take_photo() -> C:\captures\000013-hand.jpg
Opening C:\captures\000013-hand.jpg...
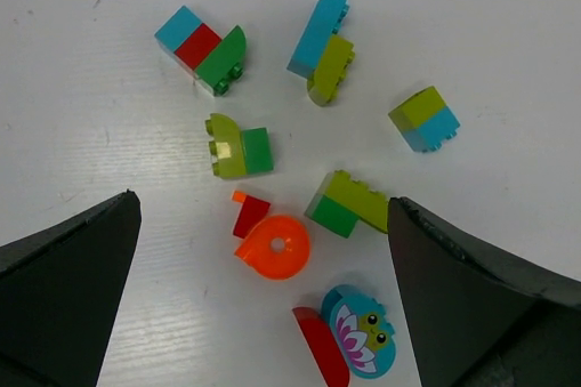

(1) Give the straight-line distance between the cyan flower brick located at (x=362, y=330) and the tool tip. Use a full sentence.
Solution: The Euclidean distance from the gripper fingertips to the cyan flower brick located at (x=362, y=330) is 21.6 cm.
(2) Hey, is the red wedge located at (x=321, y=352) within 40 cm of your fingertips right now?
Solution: yes
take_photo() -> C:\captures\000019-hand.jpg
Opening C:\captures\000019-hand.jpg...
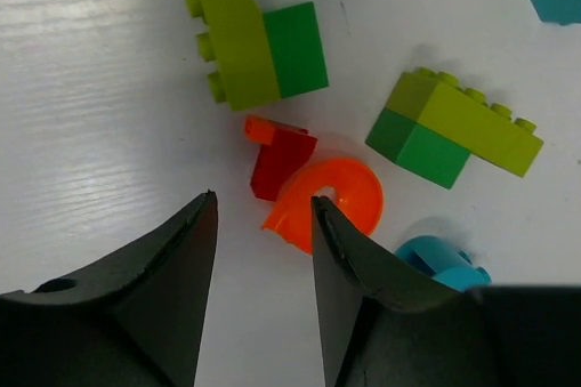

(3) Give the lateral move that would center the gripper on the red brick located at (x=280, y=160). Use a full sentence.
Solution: With respect to the gripper tips, the lateral displacement of the red brick located at (x=280, y=160) is 0.5 cm right.
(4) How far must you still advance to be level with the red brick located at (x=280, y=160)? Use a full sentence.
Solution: In the gripper's forward direction, the gap from the tips to the red brick located at (x=280, y=160) measures 3.6 cm.
